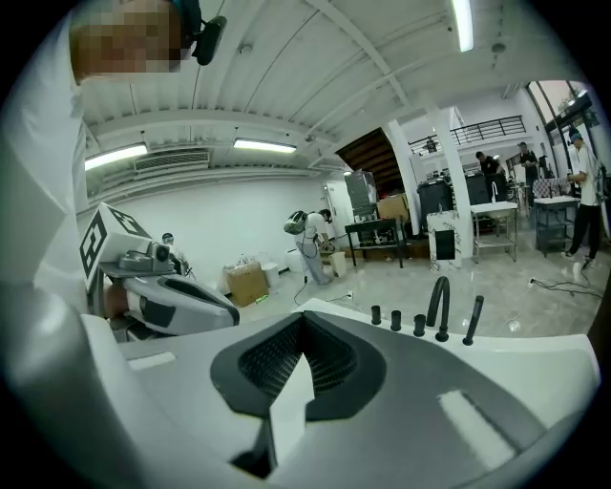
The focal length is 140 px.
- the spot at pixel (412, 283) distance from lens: 1.7 m
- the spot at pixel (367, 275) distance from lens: 2.4 m
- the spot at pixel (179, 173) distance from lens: 2.0 m
